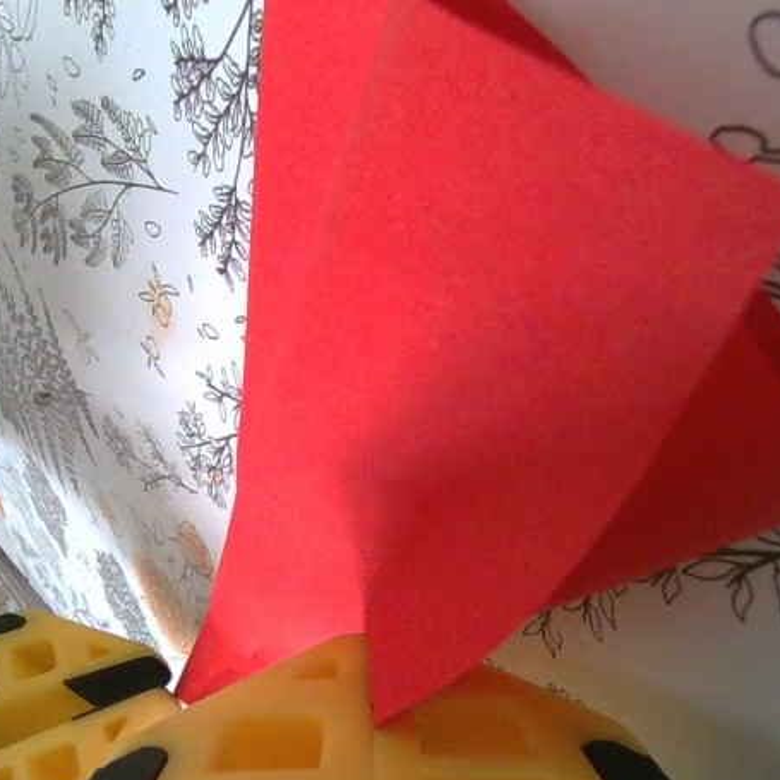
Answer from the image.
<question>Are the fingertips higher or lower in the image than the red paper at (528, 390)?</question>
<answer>lower</answer>
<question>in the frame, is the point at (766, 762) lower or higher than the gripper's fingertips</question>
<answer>lower</answer>
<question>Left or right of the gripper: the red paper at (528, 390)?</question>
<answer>right</answer>
